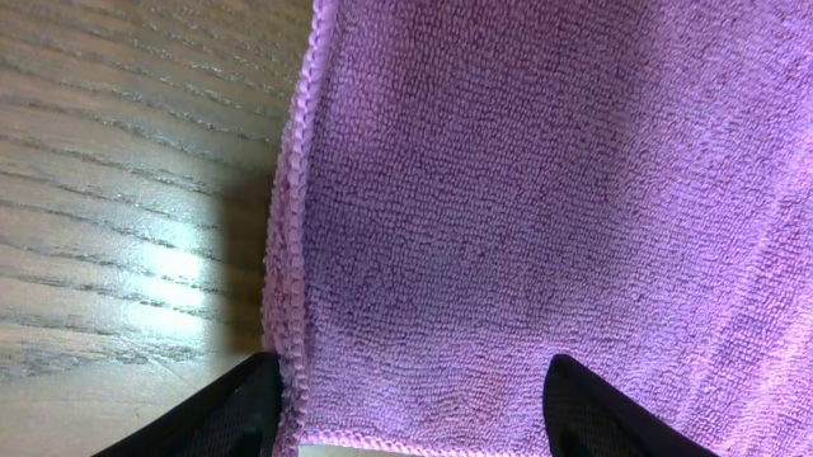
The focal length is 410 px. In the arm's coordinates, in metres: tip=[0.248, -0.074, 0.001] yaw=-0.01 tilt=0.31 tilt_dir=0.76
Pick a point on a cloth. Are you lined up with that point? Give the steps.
Cloth: at (543, 201)
Going straight down, the gripper lands at: (395, 347)
Error right in the image ~ 0.039 m
Error up in the image ~ 0.037 m
Image right, in the arm's axes = (cos(yaw), sin(yaw)) = (cos(-0.01), sin(-0.01)) = (1.000, -0.010)
Image up, in the arm's axes = (-sin(yaw), cos(yaw)) = (0.010, 1.000)
Move = error right * image right + error up * image up = 0.039 * (1.000, -0.010) + 0.037 * (0.010, 1.000) = (0.039, 0.037) m
New position = tip + move = (0.248, -0.074) + (0.039, 0.037) = (0.287, -0.037) m
Distance to move = sqrt(0.039**2 + 0.037**2) = 0.054 m
Lined up (within 0.02 m)? 0.054 >= 0.02, so no
